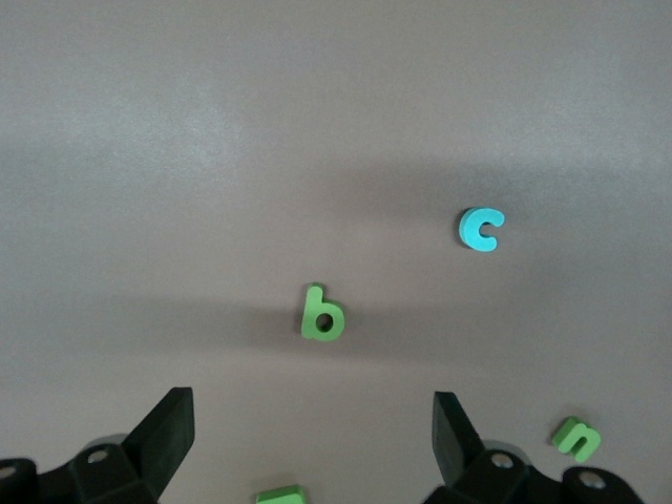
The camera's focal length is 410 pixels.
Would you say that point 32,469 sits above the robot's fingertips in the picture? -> no
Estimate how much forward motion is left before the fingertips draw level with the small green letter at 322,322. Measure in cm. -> 8.3 centimeters
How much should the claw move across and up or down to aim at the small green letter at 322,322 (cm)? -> right by 0.0 centimeters, up by 1.5 centimeters
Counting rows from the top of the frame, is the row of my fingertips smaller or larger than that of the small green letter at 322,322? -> larger
